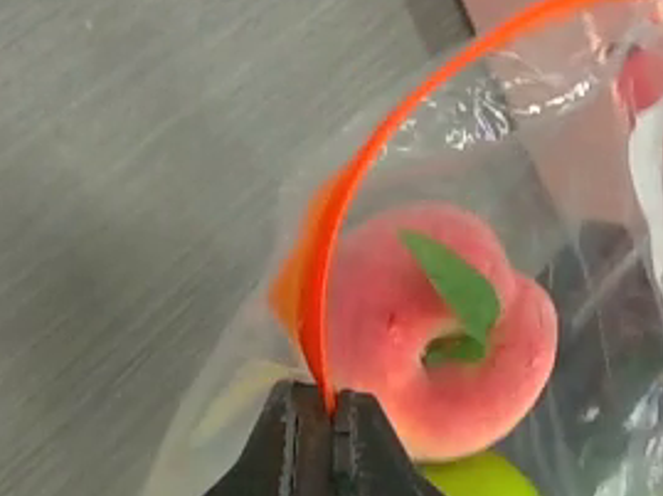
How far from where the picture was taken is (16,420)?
0.387 metres

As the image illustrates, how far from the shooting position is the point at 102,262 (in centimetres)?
40.7

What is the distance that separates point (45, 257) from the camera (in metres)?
0.392

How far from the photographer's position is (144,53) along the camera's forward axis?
414mm

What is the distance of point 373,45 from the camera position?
0.488 metres

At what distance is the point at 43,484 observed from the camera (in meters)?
0.395

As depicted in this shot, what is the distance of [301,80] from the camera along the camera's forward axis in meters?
0.463

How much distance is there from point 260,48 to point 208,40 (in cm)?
2.7

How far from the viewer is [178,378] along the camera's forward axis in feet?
1.409

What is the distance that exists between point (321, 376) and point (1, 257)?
27.4 cm

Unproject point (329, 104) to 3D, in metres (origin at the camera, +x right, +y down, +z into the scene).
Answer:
(-0.001, -0.069, 0.472)

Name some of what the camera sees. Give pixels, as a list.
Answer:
- orange zipper (321, 267)
- peach (454, 334)

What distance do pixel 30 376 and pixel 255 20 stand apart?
18.6 centimetres

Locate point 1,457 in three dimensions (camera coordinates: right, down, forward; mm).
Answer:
(-131, 84, 384)
